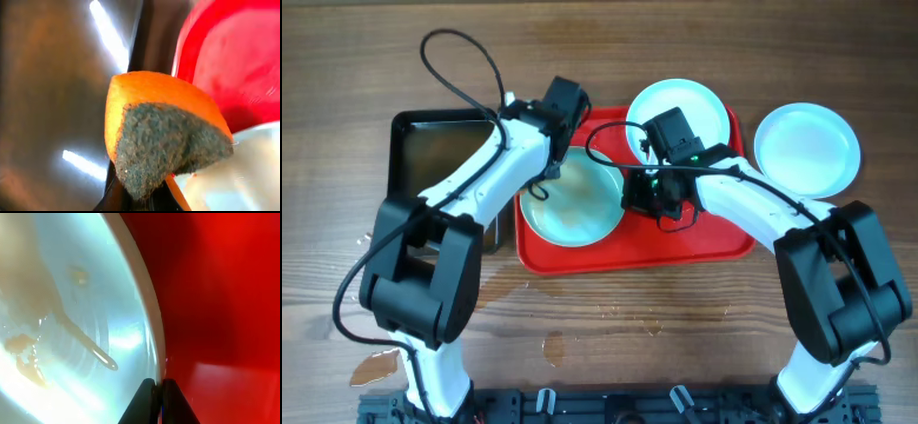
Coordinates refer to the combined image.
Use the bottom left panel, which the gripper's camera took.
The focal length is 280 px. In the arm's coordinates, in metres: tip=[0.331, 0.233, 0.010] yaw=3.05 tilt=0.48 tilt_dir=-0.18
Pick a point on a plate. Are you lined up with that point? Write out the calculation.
Plate: pixel (15, 281)
Going straight down, the gripper lands at: (180, 361)
Gap right in the image ≈ -0.085 m
Gap up in the image ≈ 0.020 m
Image right, in the arm's axes = (cos(yaw), sin(yaw)) = (cos(3.05), sin(3.05)) = (-0.996, 0.091)
Image up, in the arm's axes = (-sin(yaw), cos(yaw)) = (-0.091, -0.996)
Move = gap right × image right + gap up × image up = -0.085 × (-0.996, 0.091) + 0.020 × (-0.091, -0.996) = (0.083, -0.028) m
Target = tip + move = (0.331, 0.233) + (0.083, -0.028) = (0.414, 0.205) m
Distance to move = √(0.083² + (-0.028)²) = 0.088 m
Lined up (within 0.02 m)? 0.088 ≥ 0.02, so no
